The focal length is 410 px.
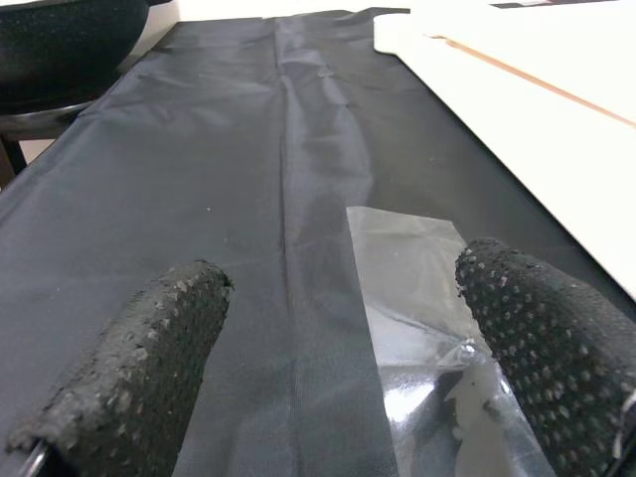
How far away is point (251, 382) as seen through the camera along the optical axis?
150 millimetres

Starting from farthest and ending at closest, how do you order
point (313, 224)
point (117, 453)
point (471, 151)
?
point (471, 151) > point (313, 224) > point (117, 453)

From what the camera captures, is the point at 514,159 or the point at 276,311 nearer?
the point at 276,311

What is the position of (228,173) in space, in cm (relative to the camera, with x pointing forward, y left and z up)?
(27.0, 6.2, 4.3)

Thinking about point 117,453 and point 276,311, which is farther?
point 276,311

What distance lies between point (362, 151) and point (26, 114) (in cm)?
41.4

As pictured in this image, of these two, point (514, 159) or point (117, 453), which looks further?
point (514, 159)

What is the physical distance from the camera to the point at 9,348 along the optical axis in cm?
16.8

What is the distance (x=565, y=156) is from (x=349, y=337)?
0.16m

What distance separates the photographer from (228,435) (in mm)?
134

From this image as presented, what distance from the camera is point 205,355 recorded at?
0.278ft

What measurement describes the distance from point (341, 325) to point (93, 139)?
0.26 m

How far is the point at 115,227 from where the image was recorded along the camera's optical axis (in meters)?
0.23

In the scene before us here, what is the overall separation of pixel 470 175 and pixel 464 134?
6.0 cm

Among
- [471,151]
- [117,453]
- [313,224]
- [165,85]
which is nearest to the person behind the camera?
[117,453]

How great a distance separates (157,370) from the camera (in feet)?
0.21

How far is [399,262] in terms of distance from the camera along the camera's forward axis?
19.8 centimetres

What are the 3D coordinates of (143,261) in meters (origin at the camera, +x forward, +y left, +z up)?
(0.206, 0.091, -0.012)

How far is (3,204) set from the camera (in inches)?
9.83

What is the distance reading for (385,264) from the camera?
19.7 centimetres

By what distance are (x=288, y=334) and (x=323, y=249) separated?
2.14 inches

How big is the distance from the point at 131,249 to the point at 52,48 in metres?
0.33

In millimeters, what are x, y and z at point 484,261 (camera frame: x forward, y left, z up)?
(92, -37, -5)
